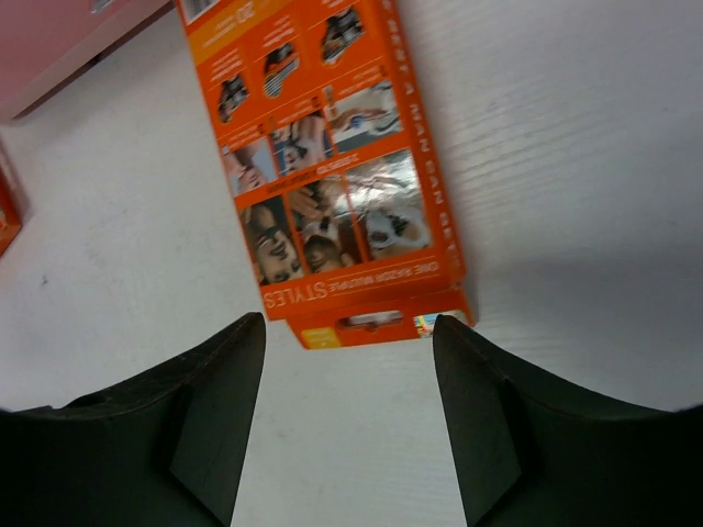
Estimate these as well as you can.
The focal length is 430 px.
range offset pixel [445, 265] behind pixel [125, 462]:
109mm
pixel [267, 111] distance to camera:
193mm
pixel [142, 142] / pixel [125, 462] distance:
260mm
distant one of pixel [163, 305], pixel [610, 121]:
pixel [163, 305]
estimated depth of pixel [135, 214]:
292mm
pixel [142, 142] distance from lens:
275mm
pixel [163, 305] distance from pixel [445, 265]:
211mm
